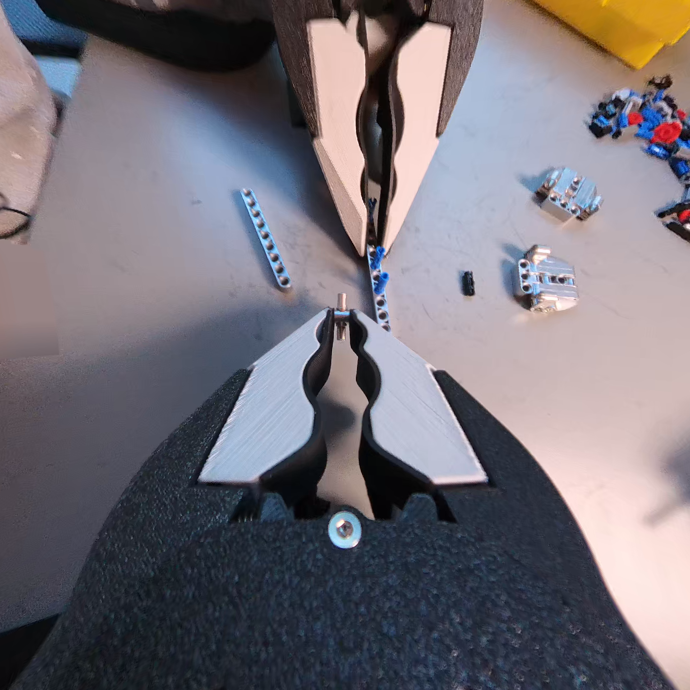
Prompt: How far does point 648,587 lie from the point of view of this shot? Round it.
Response: 15 cm

Prompt: Looking at this photo, what's the depth of the held beam @ 381,298? Round it.
Response: 17 cm

Prompt: I need to know: is the loose beam @ 265,239 nearer the camera than the yellow bin @ 612,26 is?
Response: yes

